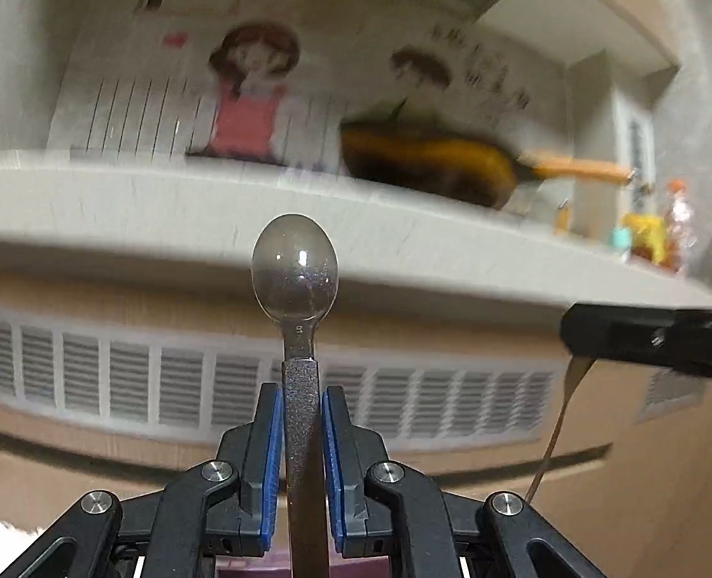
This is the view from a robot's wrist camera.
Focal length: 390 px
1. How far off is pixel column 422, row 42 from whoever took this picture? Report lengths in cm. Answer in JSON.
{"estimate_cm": 79.4}
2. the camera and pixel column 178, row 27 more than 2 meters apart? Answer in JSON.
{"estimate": false}
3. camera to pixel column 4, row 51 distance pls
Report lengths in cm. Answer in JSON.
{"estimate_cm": 33.5}
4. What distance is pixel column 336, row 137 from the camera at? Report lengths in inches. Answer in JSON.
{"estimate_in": 30.4}
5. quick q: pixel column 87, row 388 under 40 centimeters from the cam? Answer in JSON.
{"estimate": true}
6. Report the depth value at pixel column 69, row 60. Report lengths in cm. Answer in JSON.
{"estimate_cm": 56.0}
